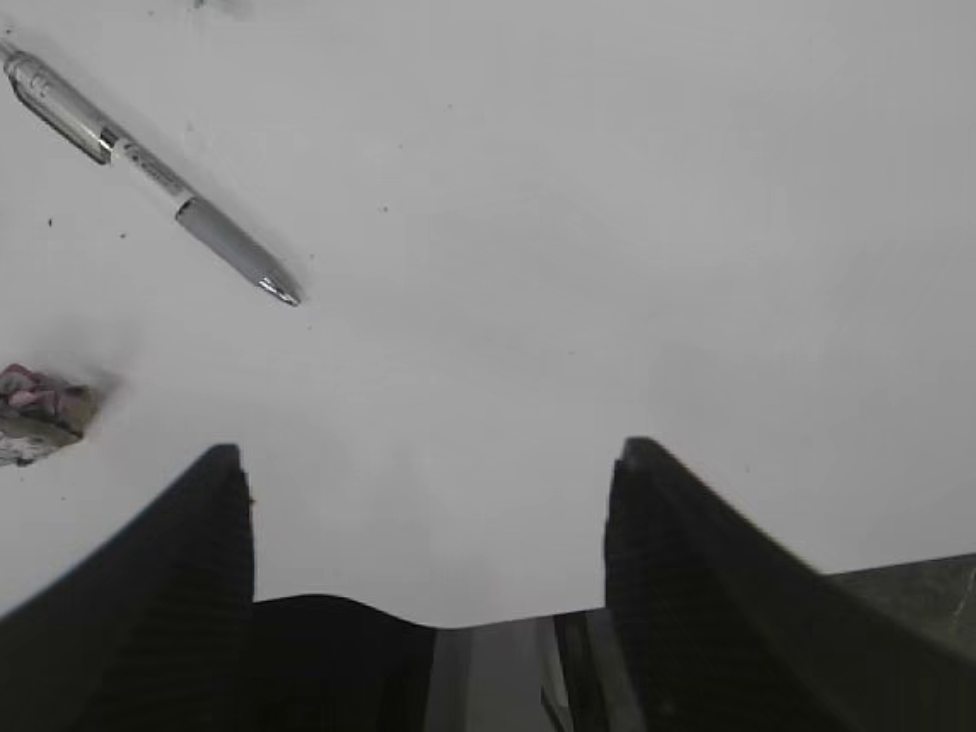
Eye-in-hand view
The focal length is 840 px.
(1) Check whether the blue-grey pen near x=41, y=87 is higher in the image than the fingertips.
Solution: Yes.
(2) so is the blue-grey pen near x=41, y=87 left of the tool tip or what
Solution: yes
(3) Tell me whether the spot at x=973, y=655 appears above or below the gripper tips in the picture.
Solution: Below.
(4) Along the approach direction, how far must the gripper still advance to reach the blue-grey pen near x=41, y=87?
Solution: 0.22 m.
